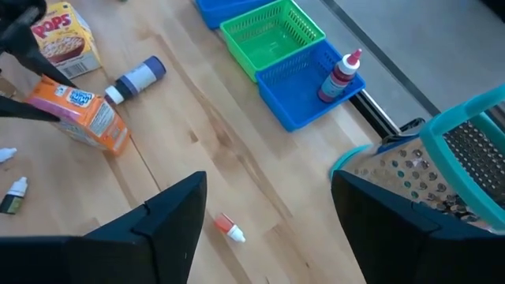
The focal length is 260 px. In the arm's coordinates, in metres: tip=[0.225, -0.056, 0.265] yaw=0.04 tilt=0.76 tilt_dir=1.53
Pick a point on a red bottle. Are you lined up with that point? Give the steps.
Red bottle: at (340, 75)
Where the gripper would land if it went straight down: (244, 230)
Error right in the picture ≈ 0.140 m
Error up in the picture ≈ 0.220 m
Picture right, in the arm's axes = (cos(yaw), sin(yaw)) = (cos(0.04), sin(0.04)) = (0.999, 0.040)
Picture up, in the arm's axes = (-sin(yaw), cos(yaw)) = (-0.040, 0.999)
Move = error right * picture right + error up * picture up = 0.140 * (0.999, 0.040) + 0.220 * (-0.040, 0.999) = (0.131, 0.225) m
New position = tip + move = (0.225, -0.056) + (0.131, 0.225) = (0.356, 0.169) m
Length of the move = sqrt(0.131^2 + 0.225^2) = 0.260 m
Lined up (within 0.02 m)? 0.260 >= 0.02, so no
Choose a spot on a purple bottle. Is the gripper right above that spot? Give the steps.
Purple bottle: at (139, 77)
Where the gripper would land if it went straight down: (244, 230)
Error right in the picture ≈ -0.169 m
Error up in the picture ≈ 0.221 m
Picture right, in the arm's axes = (cos(yaw), sin(yaw)) = (cos(0.04), sin(0.04)) = (0.999, 0.040)
Picture up, in the arm's axes = (-sin(yaw), cos(yaw)) = (-0.040, 0.999)
Move = error right * picture right + error up * picture up = -0.169 * (0.999, 0.040) + 0.221 * (-0.040, 0.999) = (-0.178, 0.214) m
New position = tip + move = (0.225, -0.056) + (-0.178, 0.214) = (0.047, 0.158) m
Length of the move = sqrt((-0.178)^2 + 0.214^2) = 0.278 m
Lined up (within 0.02 m)? 0.278 >= 0.02, so no
